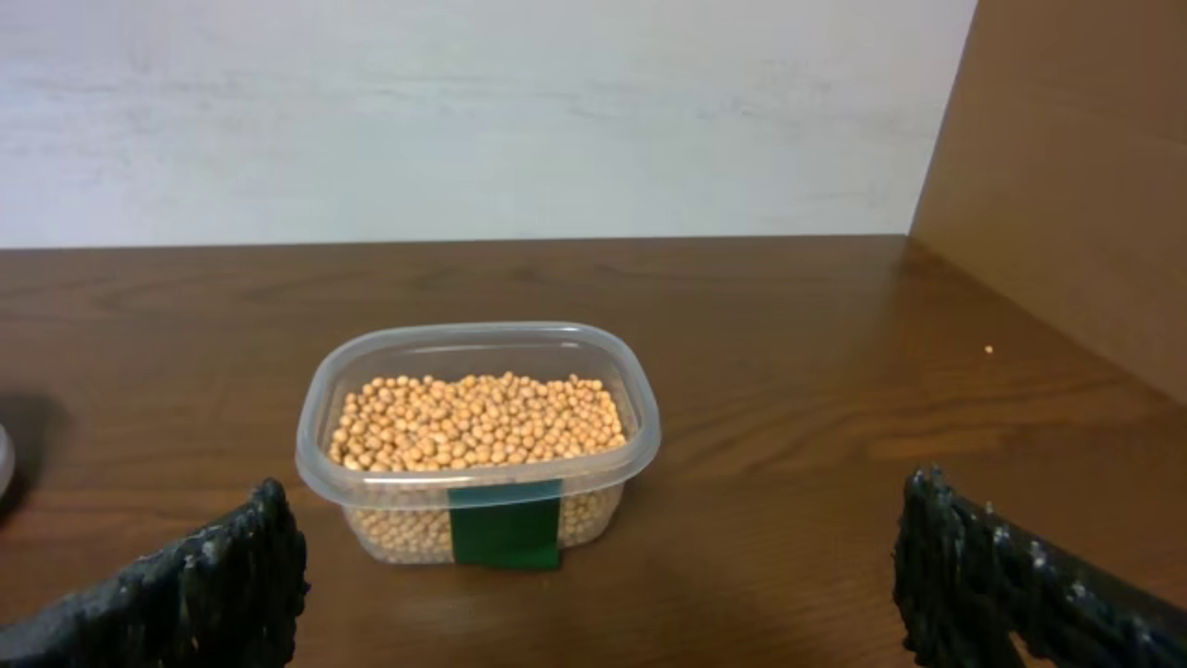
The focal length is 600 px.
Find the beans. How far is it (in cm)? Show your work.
Pixel: (472, 425)
Opposite edges: (337, 426), (621, 416)
Span in the image = sqrt((621 - 337)**2 + (426 - 416)**2) = 284 px
Real span ~ 13.0 cm
Distance from the camera = focal length * real span / span in the image = 600 * 13.0 / 284 = 27.5 cm
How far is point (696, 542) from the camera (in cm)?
29.9
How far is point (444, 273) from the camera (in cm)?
54.1
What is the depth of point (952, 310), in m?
0.530
